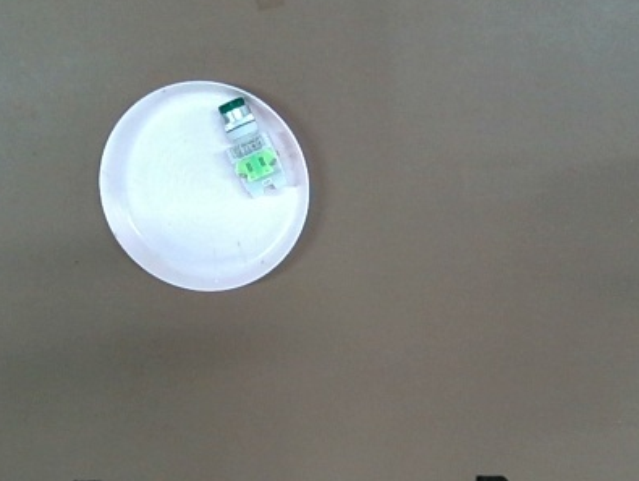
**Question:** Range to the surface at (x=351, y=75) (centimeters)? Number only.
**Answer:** 54.6

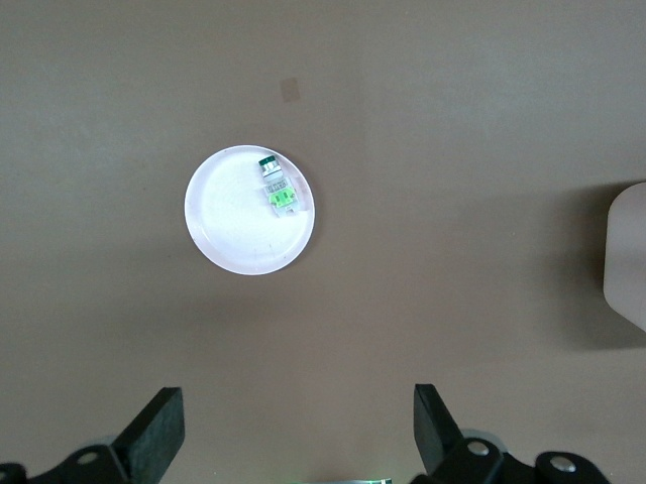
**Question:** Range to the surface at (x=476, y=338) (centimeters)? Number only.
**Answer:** 60.7

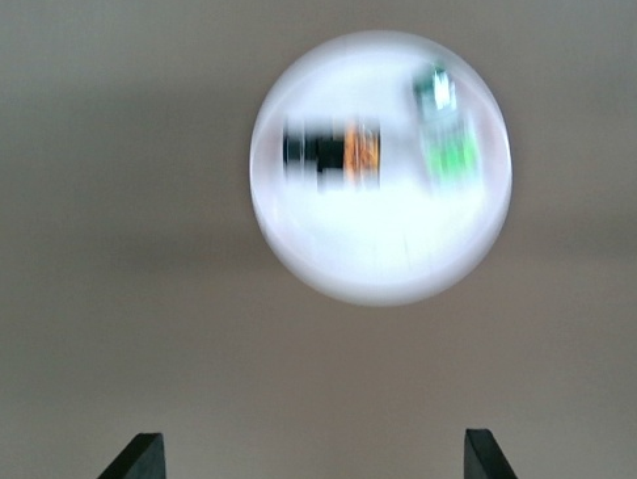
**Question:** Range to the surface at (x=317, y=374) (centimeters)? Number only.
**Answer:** 44.7

